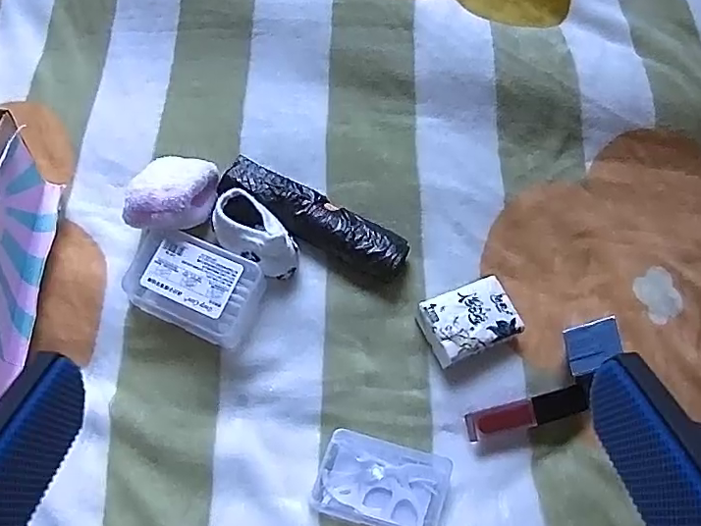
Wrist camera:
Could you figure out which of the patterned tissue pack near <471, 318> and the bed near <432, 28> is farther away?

the bed

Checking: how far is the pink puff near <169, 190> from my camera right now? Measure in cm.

about 39.3cm

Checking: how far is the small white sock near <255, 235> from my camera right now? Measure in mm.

about 400mm

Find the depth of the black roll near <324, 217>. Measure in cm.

about 42.5cm

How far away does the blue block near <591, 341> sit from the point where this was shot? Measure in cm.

about 36.4cm

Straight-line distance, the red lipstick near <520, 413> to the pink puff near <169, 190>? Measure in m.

about 0.276m

